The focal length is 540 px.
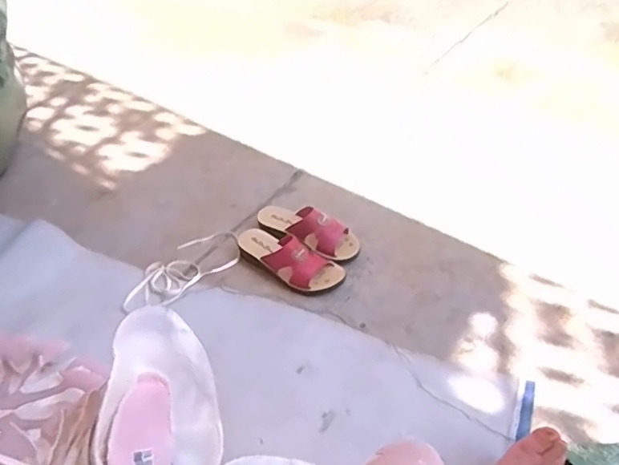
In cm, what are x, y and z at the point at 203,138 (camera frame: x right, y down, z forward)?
(-27.1, -24.1, 138.7)

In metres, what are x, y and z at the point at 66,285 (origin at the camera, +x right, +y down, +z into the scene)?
(-0.462, 0.100, 1.031)

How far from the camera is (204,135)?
139.3 cm

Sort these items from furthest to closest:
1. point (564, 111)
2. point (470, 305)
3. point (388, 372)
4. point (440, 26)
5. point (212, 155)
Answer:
point (440, 26) > point (564, 111) > point (212, 155) > point (470, 305) > point (388, 372)

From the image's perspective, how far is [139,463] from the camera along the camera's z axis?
22.48 inches

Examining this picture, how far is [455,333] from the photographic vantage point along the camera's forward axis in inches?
37.39

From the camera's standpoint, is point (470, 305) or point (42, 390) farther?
point (470, 305)

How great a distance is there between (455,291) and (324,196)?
0.370 m

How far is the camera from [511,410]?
840mm

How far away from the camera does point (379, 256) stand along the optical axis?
42.68 inches

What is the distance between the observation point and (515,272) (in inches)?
40.84

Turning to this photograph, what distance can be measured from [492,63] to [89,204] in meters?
1.202

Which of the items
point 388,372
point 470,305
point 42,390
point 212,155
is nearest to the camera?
point 42,390

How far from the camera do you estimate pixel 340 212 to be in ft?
3.891

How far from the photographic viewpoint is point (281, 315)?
0.981 m

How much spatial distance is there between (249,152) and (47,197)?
477 mm

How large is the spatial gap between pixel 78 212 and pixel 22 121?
43.5cm

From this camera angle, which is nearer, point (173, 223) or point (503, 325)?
point (503, 325)

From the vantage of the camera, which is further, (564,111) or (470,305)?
(564,111)

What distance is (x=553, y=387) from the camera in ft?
2.869

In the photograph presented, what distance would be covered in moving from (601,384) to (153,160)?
107.4 cm

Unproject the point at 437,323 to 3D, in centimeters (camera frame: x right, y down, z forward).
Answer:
(22.8, 16.2, 97.0)

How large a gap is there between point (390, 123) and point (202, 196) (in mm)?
781
